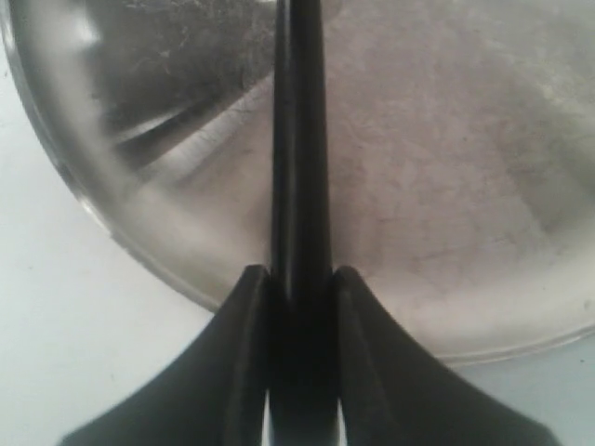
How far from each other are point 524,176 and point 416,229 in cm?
3.9

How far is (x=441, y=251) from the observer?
150mm

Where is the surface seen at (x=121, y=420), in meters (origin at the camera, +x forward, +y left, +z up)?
(0.064, 0.024, -0.030)

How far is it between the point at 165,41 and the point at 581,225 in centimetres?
14.9

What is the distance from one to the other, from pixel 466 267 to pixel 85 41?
14.7 centimetres

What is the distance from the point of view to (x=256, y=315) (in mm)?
100

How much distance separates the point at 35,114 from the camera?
0.158m

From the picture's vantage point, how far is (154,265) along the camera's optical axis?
151 mm

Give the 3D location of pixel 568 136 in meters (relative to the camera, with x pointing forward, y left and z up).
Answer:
(0.152, -0.090, 0.022)

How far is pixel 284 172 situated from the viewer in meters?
0.133

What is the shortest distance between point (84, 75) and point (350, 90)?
0.090 meters

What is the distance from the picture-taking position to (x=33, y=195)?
15.8 centimetres

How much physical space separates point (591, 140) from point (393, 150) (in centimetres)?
6.4

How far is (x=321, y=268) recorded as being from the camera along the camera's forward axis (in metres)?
0.124

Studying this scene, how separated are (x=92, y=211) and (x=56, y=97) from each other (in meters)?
0.041

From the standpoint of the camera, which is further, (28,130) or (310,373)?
(28,130)

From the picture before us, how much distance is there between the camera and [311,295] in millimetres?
122

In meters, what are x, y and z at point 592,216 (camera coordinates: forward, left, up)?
(0.148, -0.095, -0.005)

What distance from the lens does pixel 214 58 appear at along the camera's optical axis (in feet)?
0.511
